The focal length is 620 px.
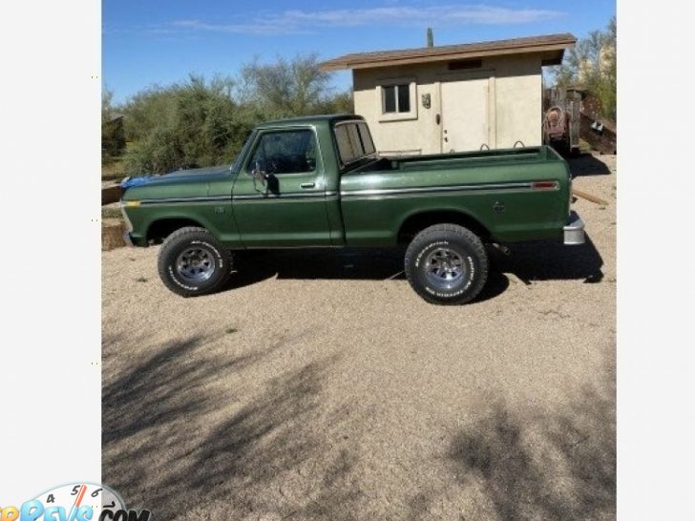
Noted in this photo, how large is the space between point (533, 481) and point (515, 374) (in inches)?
48.6

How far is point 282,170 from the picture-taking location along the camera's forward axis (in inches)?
242

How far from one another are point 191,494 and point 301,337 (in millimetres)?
2188

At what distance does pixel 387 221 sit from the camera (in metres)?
5.82

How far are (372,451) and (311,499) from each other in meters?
0.50

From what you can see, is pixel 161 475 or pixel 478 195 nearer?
pixel 161 475

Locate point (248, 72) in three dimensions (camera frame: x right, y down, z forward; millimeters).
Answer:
(-4157, -7898, 25726)

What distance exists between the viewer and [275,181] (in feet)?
19.8

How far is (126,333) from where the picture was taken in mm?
5531

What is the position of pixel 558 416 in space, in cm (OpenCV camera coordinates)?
(124, 91, 364)

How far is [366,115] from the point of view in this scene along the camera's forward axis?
42.2ft

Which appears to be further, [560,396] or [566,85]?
[566,85]

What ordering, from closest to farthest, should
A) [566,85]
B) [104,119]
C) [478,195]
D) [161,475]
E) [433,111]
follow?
[161,475] < [478,195] < [433,111] < [104,119] < [566,85]

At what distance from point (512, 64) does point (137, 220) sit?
838 centimetres

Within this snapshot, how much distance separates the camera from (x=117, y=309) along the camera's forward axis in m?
6.23

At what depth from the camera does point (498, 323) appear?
5.23 metres

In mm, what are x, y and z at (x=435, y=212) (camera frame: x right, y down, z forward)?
(829, -454, 5771)

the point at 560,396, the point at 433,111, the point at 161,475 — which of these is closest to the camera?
the point at 161,475

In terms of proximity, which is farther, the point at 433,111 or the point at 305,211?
the point at 433,111

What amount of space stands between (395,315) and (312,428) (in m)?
2.09

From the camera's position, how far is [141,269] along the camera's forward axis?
788 centimetres

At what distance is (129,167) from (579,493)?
14.6 meters

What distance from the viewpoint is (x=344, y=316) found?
5.63 metres
